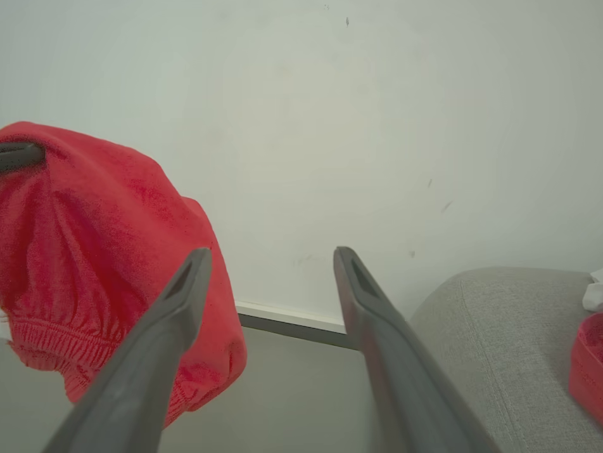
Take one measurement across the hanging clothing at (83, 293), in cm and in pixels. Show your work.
Physical size ≈ 15.0 cm
Opposite edges: (23, 363), (175, 187)
Size in the image = √((175 − 23)² + (363 − 187)²) = 233 px
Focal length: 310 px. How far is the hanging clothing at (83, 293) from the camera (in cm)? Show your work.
Depth = focal length × physical size ÷ size in the image = 310 × 15.0 ÷ 233 = 20.0 cm
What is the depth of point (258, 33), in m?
0.43
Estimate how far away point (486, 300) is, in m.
0.32
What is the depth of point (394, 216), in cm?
50.1
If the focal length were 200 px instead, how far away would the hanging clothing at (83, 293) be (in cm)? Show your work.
Depth = focal length × physical size ÷ size in the image = 200 × 15.0 ÷ 233 = 12.9 cm
